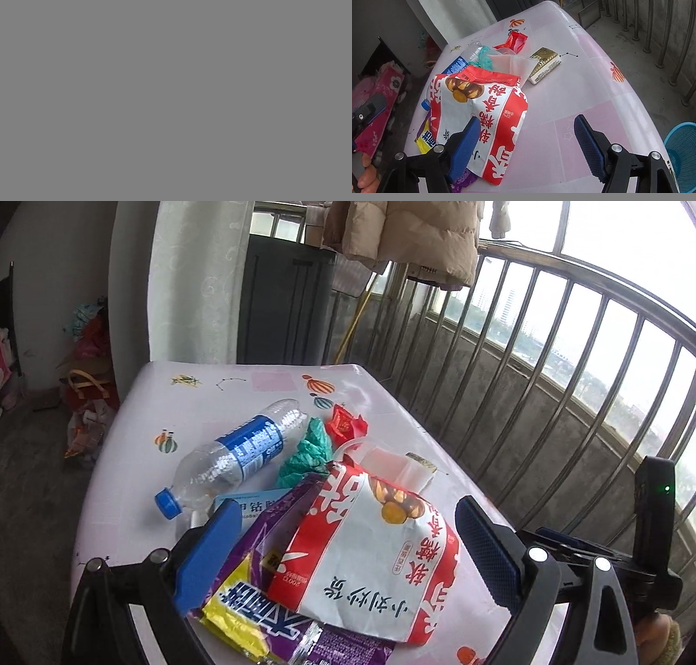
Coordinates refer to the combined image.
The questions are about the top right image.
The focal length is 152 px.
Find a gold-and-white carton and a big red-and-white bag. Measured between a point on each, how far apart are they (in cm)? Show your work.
Gold-and-white carton: at (545, 64), depth ≈ 28.1 cm
Big red-and-white bag: at (483, 112), depth ≈ 19.6 cm
Offset in the image plane ≈ 11.8 cm
Depth offset = 28.1 - 19.6 = 8.5 cm
Distance = sqrt(offset in the image plane^2 + depth offset^2) = sqrt(11.8^2 + 8.5^2) = 14.5 cm
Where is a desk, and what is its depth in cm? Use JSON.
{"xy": [596, 75], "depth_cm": 24.7}
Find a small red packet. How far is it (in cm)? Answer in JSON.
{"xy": [514, 42], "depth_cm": 39.4}
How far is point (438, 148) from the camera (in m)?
0.068
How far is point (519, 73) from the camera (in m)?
0.270
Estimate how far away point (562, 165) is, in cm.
17.5
